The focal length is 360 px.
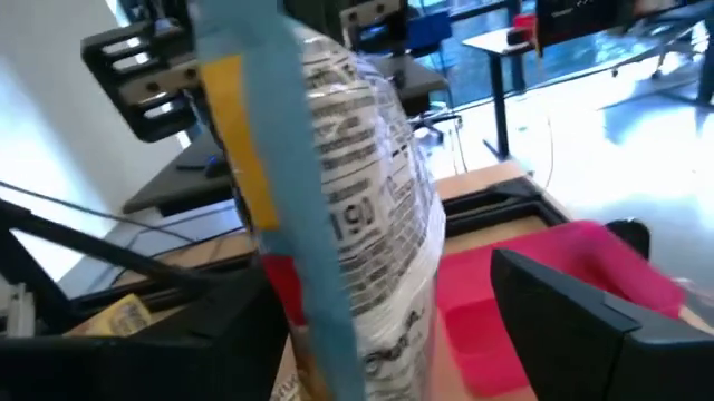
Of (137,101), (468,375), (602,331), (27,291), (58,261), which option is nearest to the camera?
(602,331)

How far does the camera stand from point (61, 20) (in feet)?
8.65

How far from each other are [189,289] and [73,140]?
313.3 cm

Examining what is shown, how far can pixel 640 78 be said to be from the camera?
3225 millimetres

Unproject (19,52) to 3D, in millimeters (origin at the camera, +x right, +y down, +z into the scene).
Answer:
(-2461, -1056, 2556)

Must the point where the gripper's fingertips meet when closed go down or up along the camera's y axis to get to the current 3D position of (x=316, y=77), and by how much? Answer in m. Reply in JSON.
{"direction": "up", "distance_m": 0.038}

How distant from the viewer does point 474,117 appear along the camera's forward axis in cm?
342.0

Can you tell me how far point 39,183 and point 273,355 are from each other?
329.7 centimetres

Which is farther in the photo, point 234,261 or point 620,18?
point 620,18

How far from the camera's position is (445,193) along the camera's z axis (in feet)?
2.02

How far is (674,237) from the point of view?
154.7cm

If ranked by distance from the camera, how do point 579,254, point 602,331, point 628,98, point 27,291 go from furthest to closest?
point 628,98, point 27,291, point 579,254, point 602,331

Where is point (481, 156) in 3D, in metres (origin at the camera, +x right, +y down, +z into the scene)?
(0.884, -0.334, 2.725)

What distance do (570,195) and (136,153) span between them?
11.062ft

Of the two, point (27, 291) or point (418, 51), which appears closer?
point (27, 291)

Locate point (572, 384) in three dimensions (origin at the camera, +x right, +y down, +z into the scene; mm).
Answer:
(41, 37, 71)

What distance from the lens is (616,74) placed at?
135.91 inches

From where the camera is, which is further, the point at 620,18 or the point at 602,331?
the point at 620,18

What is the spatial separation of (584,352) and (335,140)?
6.0 cm

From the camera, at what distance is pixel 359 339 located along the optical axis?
6.7 cm

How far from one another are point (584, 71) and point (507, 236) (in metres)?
3.87

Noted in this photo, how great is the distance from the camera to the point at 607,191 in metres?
1.98

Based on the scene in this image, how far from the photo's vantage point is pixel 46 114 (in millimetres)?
2690

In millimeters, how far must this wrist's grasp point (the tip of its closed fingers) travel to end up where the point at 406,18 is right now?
197

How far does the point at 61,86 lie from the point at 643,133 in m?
4.24

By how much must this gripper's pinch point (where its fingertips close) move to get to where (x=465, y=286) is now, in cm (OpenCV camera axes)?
(10.2, 7.7, 29.1)

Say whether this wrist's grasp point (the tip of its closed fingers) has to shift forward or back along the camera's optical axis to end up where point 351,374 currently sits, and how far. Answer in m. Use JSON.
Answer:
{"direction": "back", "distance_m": 0.040}
